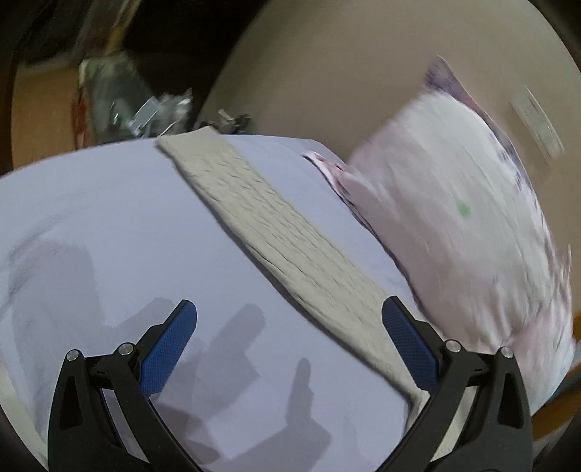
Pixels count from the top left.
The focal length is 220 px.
sensor-to-beige wall at 345,73 distance - 43.4 cm
range to the surface at 192,417 - 8.7 cm
the bed at 120,225 distance from viewpoint - 12.7 cm
the surface at 239,418 distance from lens - 10.2 cm
